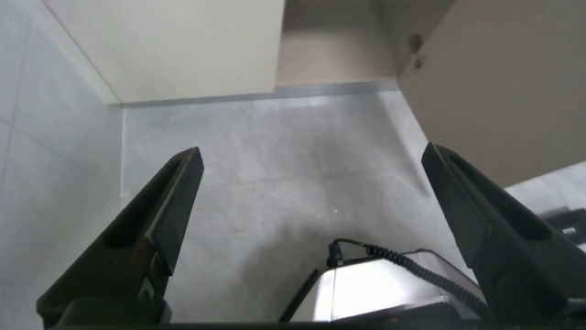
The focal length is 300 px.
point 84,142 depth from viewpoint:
637 mm
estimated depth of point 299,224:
854 mm
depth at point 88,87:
667 mm
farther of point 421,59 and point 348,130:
point 348,130
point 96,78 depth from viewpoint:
667 mm
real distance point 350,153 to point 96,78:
710 mm
